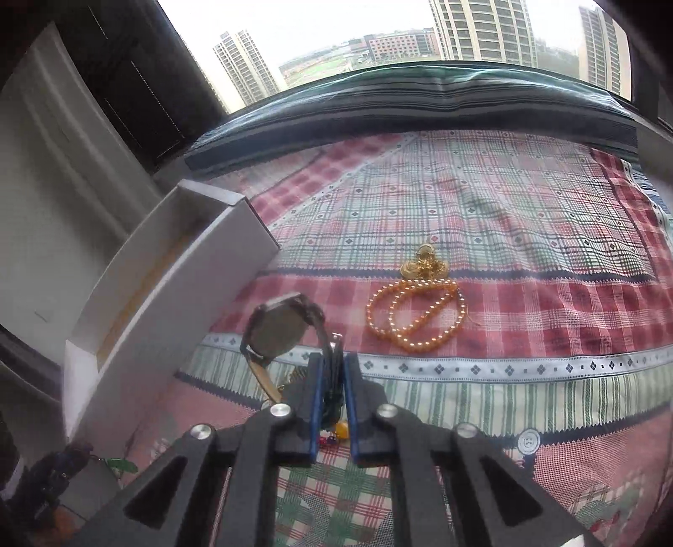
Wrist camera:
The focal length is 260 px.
Tell me the distance from the camera to the round-faced wristwatch. In centimetres, please. Digits only.
16.0
I'd like to know which is nearer the camera: the surface at (381,119) or the surface at (327,503).
surface at (327,503)
